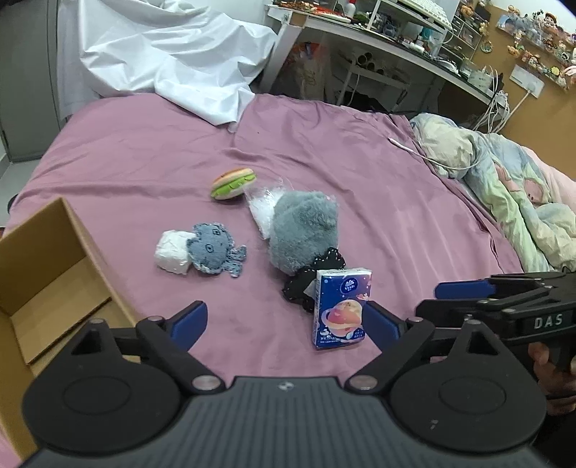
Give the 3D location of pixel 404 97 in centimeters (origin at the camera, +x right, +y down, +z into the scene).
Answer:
(49.3, -58.9, 91.6)

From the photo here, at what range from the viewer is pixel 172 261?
25.8 cm

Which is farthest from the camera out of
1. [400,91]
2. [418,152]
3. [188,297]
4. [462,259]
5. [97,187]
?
[400,91]

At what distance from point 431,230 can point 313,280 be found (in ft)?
0.885

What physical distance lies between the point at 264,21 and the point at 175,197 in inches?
34.11

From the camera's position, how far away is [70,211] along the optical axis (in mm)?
177

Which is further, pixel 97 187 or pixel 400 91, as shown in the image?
pixel 400 91

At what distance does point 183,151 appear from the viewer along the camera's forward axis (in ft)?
1.290

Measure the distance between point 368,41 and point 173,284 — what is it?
707 millimetres

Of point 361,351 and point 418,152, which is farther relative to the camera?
point 418,152

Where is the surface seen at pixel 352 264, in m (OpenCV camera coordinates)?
(0.081, 0.029, 0.312)

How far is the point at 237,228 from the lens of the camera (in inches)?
12.55

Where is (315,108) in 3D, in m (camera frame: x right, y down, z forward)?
(0.070, -0.304, 0.567)

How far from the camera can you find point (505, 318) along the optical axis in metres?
0.105

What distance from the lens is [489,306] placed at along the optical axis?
0.384ft

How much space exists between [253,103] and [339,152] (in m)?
0.218

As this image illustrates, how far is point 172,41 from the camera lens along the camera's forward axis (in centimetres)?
55.1

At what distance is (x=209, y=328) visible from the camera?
9.48 inches

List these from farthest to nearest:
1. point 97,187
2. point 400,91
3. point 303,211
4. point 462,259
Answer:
point 400,91, point 462,259, point 97,187, point 303,211

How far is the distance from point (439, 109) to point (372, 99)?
15.67 inches

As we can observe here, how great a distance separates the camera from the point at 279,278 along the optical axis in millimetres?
286

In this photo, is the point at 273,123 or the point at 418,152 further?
the point at 418,152

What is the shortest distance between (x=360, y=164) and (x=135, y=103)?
0.488 m
